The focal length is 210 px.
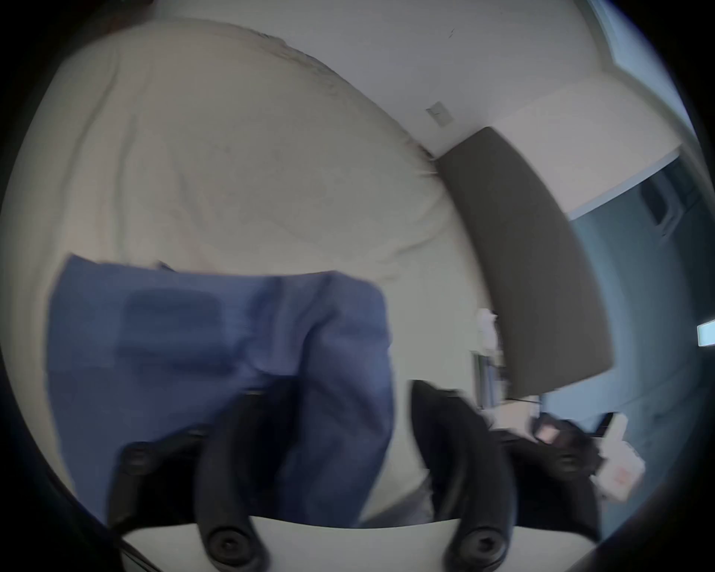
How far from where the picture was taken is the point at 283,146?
0.248 meters

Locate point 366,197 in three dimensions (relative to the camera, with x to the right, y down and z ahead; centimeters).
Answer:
(1.5, -15.5, 34.7)

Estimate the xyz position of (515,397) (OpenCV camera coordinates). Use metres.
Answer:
(0.623, 0.438, 0.608)

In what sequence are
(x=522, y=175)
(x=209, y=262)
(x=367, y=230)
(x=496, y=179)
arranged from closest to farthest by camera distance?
(x=209, y=262) → (x=367, y=230) → (x=522, y=175) → (x=496, y=179)

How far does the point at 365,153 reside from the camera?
0.432 meters

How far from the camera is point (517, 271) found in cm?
73.3

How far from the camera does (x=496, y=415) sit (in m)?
0.477

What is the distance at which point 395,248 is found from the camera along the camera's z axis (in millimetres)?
350

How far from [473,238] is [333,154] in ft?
2.822

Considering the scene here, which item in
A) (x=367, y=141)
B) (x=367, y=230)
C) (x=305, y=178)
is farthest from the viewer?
(x=367, y=141)

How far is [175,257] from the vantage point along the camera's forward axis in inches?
4.72

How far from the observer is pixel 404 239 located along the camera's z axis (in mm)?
386

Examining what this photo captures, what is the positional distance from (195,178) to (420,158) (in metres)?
1.018

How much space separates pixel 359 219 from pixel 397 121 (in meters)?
1.174

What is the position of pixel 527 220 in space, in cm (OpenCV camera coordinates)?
(75.8, -29.6, 71.8)

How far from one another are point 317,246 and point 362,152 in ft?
1.091

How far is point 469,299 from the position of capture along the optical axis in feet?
1.843

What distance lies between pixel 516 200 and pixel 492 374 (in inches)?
31.54

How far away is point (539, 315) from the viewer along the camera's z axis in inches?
24.70

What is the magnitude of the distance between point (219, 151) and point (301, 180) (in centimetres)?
11.2

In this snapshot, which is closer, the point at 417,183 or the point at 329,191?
the point at 329,191

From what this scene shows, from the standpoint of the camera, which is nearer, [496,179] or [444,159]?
[496,179]

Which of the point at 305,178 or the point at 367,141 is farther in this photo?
the point at 367,141
